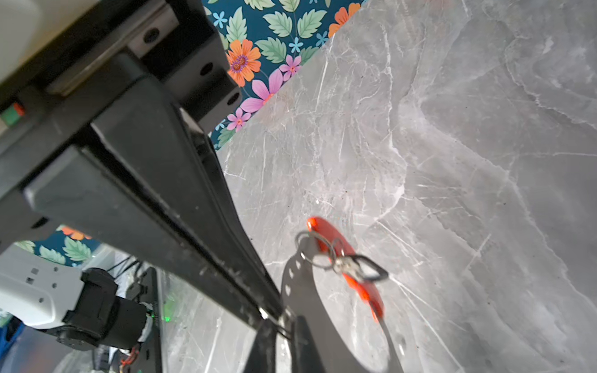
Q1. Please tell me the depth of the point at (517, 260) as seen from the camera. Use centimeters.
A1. ~28 cm.

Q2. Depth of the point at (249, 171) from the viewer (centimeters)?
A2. ~56 cm.

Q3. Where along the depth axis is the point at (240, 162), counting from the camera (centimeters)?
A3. ~59 cm.

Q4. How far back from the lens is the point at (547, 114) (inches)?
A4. ~13 in.

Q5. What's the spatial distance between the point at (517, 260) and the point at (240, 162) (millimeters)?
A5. ~443 mm.

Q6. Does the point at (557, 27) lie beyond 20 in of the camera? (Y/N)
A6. N.

